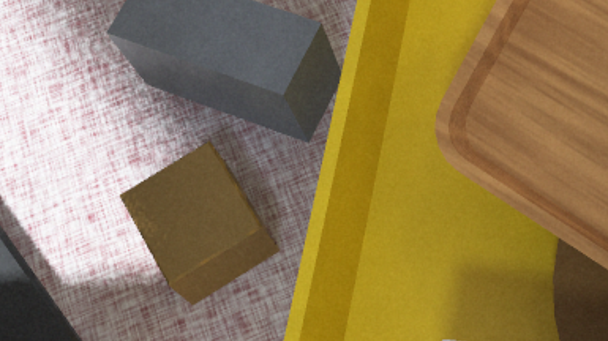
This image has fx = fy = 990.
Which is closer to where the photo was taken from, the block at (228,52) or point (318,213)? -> point (318,213)
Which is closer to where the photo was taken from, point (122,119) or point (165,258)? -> point (165,258)
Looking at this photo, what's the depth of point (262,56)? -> approximately 47.7 cm
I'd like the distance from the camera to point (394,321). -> approximately 46.0 cm
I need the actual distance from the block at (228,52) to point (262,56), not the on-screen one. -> approximately 1.7 cm
